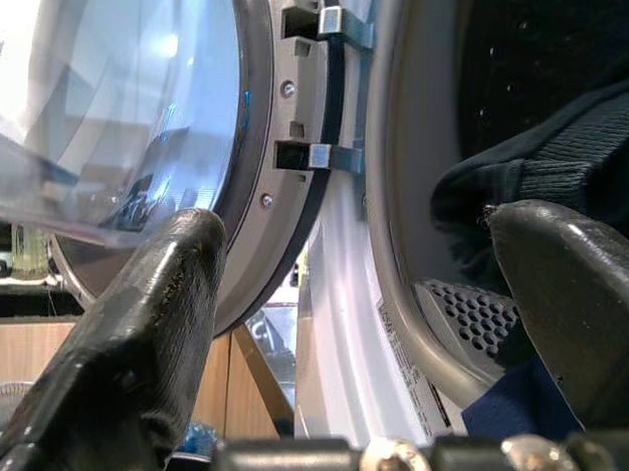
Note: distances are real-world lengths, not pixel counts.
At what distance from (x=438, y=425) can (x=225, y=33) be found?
0.277 m

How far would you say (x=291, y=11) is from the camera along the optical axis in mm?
256

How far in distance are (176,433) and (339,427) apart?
192mm

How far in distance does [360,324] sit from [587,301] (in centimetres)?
17.9

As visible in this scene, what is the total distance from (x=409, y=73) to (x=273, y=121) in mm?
91

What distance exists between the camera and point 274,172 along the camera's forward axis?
27.1 centimetres

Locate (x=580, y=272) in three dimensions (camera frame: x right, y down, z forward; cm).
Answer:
(4.7, 0.7, 7.2)

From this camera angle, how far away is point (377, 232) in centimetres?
25.6

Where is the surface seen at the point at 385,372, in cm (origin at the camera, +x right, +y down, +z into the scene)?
(4.0, 7.6, 22.8)

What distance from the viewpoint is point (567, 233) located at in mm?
75

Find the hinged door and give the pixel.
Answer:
[133, 127]

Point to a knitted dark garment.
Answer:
[545,166]

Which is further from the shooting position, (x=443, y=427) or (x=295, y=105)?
(x=295, y=105)

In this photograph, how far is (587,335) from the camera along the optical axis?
7.0cm

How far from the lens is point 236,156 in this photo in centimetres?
28.8

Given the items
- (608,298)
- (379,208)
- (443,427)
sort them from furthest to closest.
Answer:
1. (379,208)
2. (443,427)
3. (608,298)

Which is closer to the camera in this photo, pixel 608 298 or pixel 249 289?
pixel 608 298

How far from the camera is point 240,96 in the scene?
0.283 metres

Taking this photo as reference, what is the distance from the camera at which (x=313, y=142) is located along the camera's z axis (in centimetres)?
26.4
